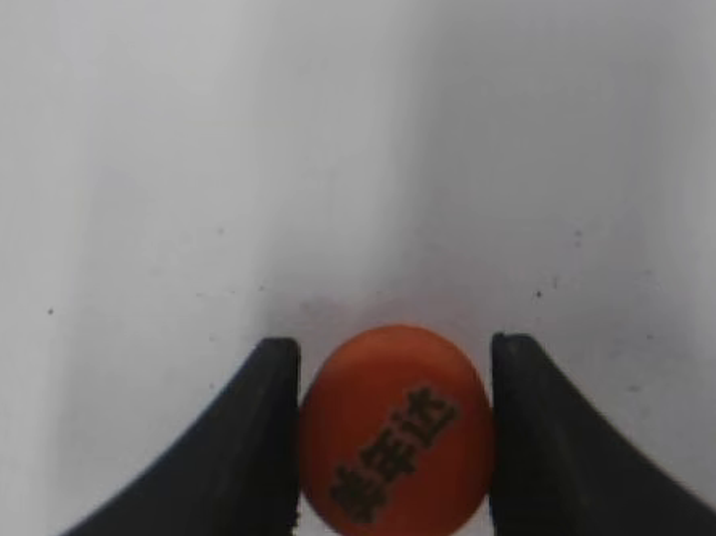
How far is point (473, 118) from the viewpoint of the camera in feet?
0.463

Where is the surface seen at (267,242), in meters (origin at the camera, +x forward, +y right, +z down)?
(0.145, -0.016, -0.005)

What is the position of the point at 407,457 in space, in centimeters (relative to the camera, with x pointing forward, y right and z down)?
(10.6, 0.7, 2.5)

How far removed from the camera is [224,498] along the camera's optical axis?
0.260 ft

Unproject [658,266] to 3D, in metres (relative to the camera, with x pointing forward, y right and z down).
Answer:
(0.139, 0.054, 0.000)

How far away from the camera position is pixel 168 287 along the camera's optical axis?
147 millimetres

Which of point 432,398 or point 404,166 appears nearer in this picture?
point 432,398

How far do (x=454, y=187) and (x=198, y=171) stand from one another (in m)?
0.047

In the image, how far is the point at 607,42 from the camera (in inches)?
5.45

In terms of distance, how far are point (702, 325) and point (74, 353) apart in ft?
0.371

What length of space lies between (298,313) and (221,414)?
0.050m

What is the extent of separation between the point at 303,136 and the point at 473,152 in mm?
31

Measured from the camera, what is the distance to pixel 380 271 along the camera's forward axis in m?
0.143

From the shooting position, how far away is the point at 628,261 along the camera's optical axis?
13.9 cm

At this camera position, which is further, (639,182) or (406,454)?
(639,182)

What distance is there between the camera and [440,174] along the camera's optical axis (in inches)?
5.59

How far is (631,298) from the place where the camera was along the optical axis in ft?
0.456

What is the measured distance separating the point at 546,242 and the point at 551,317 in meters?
0.014

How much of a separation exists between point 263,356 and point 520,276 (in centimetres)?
5.3

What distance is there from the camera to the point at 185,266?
14.7cm
